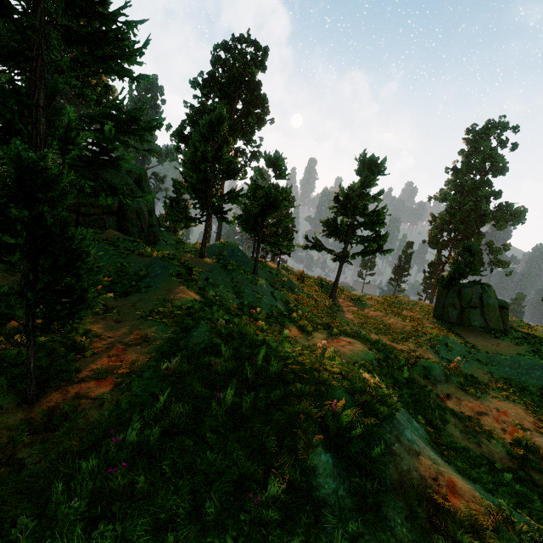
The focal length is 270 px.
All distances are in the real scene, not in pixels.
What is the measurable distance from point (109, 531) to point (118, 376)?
10.7 ft

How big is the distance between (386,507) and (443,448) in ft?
14.2

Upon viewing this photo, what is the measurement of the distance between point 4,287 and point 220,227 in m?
22.8

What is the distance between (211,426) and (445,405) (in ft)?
32.9

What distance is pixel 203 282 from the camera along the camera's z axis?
35.7 ft

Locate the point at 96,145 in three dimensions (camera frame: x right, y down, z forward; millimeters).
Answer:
(-3527, -2536, 5465)

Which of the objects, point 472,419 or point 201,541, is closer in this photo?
point 201,541

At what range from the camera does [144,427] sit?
3.58 meters

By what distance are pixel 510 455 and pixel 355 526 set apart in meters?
8.46

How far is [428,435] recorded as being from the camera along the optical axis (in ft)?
22.5

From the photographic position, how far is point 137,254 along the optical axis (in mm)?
12297

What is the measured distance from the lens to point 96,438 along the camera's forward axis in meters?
3.38

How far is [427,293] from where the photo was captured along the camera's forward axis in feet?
230

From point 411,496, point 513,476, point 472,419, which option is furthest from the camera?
point 472,419

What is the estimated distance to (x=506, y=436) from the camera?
30.1ft

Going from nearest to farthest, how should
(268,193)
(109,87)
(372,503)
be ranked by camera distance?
(372,503), (268,193), (109,87)

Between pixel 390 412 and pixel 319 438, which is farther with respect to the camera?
pixel 390 412

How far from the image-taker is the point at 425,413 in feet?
27.9

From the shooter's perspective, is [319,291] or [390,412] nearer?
[390,412]

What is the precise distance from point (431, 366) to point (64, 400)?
44.7 ft

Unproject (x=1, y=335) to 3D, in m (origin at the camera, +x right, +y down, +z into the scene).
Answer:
(-5.71, 1.35, 5.73)

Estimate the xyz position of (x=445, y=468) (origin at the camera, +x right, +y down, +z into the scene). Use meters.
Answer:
(2.77, 3.14, 4.32)

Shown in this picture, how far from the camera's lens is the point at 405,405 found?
8.24 meters
